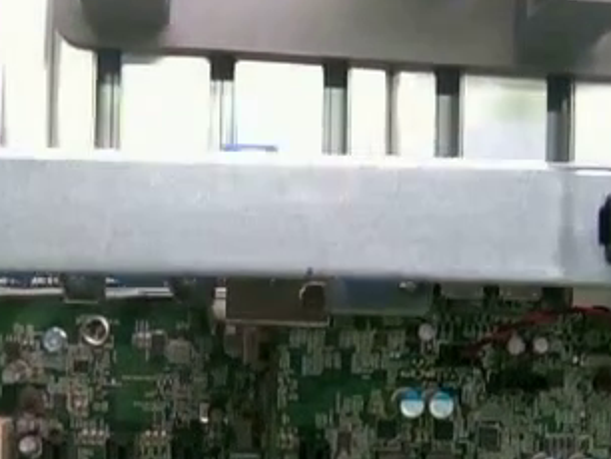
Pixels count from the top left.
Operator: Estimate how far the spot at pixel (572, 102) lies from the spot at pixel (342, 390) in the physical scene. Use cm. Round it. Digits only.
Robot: 13
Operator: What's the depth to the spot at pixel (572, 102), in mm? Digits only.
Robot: 294
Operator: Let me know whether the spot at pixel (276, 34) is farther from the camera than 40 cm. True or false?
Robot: false
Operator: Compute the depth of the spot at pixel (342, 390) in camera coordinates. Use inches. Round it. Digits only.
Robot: 10
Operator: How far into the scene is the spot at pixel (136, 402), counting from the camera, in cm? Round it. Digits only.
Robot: 25
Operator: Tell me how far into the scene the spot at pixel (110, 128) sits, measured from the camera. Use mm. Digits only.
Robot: 271
